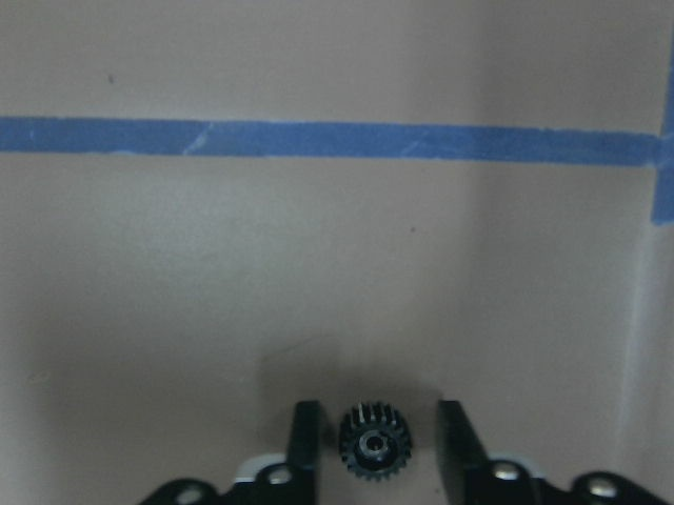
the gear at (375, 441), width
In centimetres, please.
Roughly 2.2 centimeters.
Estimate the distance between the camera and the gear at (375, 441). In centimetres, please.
Roughly 15.1 centimeters.
